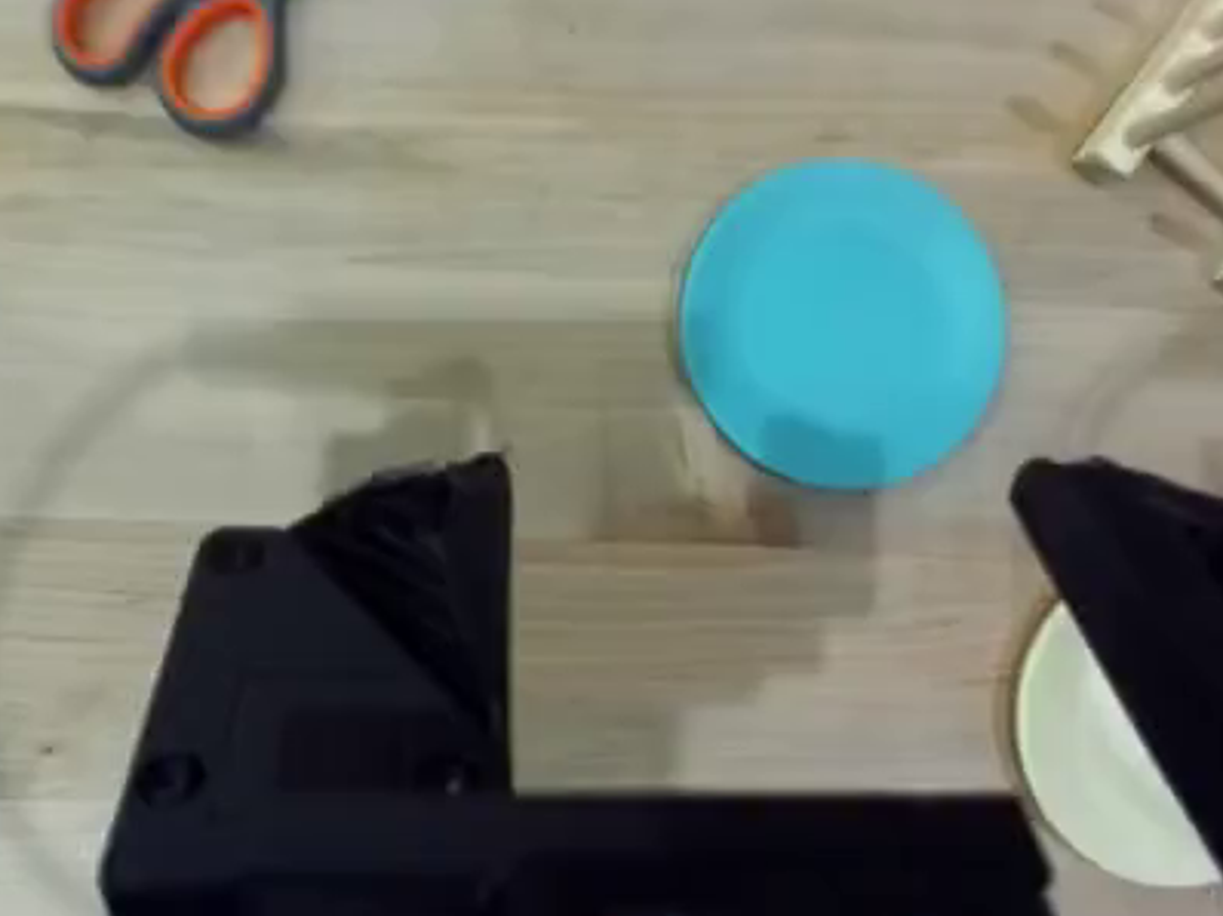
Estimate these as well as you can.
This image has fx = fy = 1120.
[request] Estimate how far from the lens the pale blue plate near (843, 293) is. Use centimetres. Tell me briefly.
[reply] Somewhere near 39.0 cm.
[request] I'm about to grab the pale blue plate near (843, 293). How wide is it, in centimetres? Tell me briefly.
[reply] About 11.4 cm, judging by the image.
